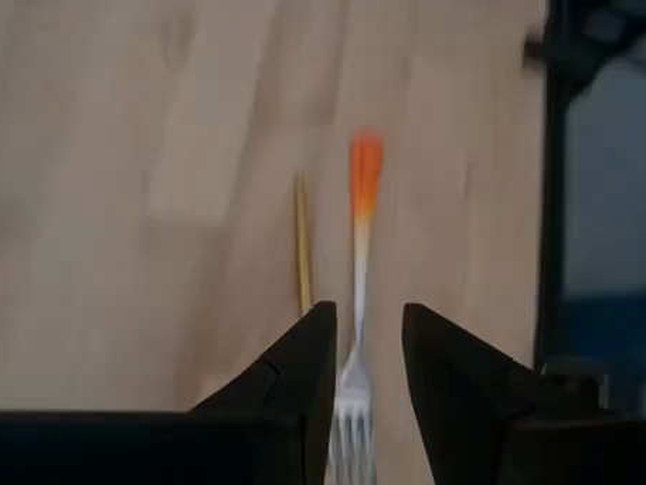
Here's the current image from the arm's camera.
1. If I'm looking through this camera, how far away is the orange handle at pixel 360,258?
27.9cm
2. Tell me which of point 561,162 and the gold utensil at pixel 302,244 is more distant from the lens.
point 561,162
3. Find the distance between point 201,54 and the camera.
28.1cm
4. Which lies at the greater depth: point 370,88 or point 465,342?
point 370,88
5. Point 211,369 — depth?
24.5cm
